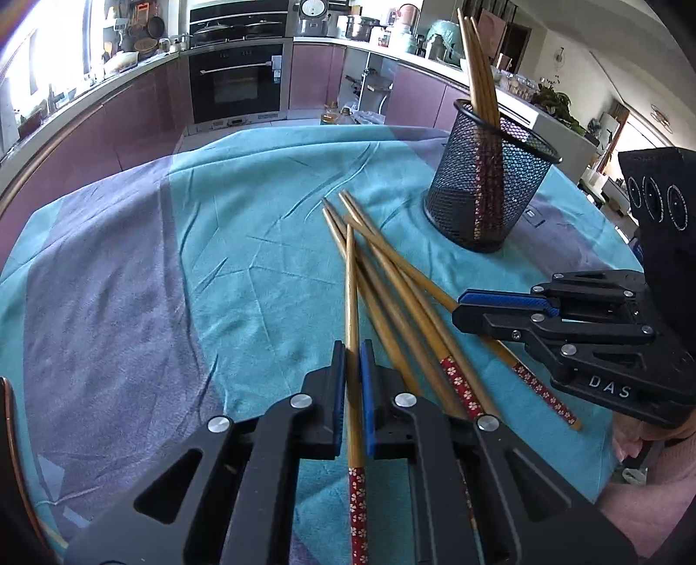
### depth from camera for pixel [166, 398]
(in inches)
Roughly 3.9 inches

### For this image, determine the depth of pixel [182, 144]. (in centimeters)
Roughly 164.2 centimeters

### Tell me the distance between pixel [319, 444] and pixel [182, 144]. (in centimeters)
Roughly 237.4 centimeters

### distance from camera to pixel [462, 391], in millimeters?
Roughly 120 millimeters

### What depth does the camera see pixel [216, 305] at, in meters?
Roughly 0.136 meters

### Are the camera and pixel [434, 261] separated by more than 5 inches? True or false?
True

